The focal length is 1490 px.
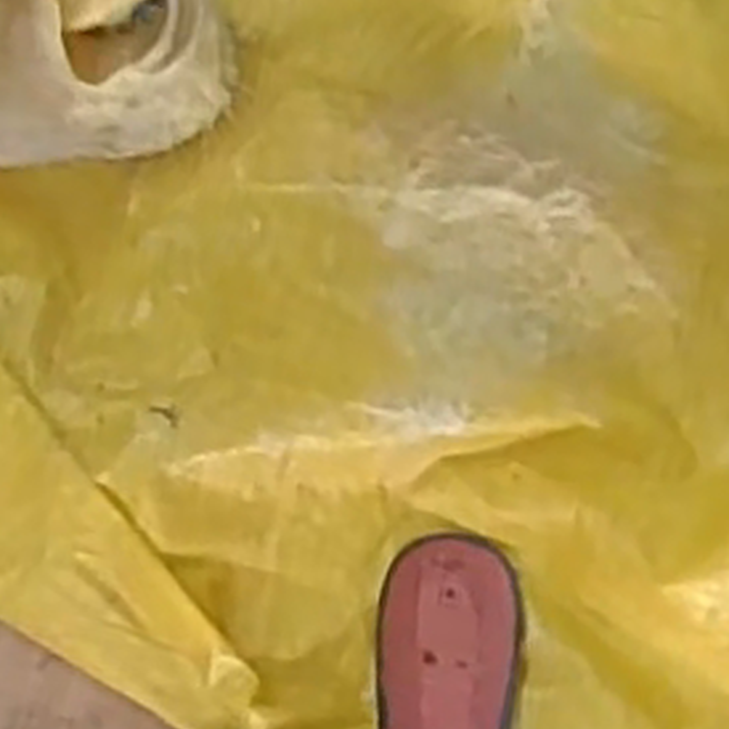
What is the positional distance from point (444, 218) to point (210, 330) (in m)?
0.106

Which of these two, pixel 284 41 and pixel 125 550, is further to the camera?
pixel 284 41

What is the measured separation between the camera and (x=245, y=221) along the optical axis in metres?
0.612

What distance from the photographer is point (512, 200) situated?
1.977 ft

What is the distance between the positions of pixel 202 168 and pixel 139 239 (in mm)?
42

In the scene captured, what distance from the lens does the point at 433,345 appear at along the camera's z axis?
594 millimetres

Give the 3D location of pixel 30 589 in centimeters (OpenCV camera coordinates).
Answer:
(-12.7, 8.6, 57.3)

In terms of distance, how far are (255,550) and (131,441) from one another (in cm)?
6.5

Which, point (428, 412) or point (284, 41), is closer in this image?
point (428, 412)

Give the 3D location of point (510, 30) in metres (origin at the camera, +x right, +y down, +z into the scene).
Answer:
(0.063, -0.144, 0.637)

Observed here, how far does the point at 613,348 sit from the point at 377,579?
13.1 centimetres

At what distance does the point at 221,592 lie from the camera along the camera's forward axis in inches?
22.77

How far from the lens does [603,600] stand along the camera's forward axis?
570mm

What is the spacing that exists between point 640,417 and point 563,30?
0.171m

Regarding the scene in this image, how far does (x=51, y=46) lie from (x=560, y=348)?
0.234 meters

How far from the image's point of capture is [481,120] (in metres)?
0.611

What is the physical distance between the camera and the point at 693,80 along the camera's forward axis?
0.623 meters

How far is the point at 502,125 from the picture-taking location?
613 mm

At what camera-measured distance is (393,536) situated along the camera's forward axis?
0.591 metres

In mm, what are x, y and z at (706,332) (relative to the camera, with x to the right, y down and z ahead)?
(135, -13, 585)

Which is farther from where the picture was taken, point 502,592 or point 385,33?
point 385,33
